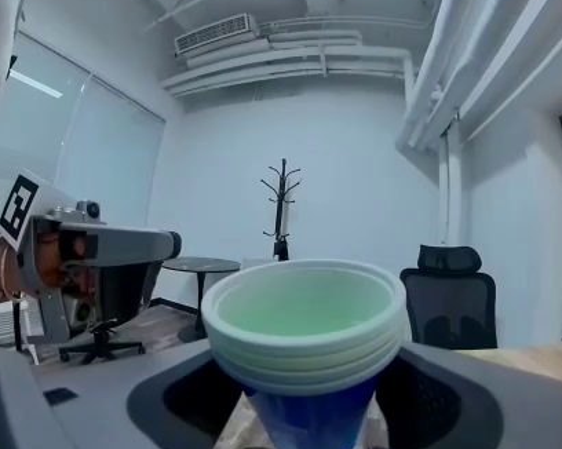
- the spot at (292, 199) camera range: 2.02 meters
- the spot at (383, 97) z distance from camera: 1.86 meters
- real distance the spot at (292, 199) to the spot at (303, 120): 0.89 meters
- range to the spot at (426, 189): 1.62 meters
- the spot at (196, 196) observed depth: 2.41 meters
- the spot at (303, 120) depth from viewpoint: 2.12 meters
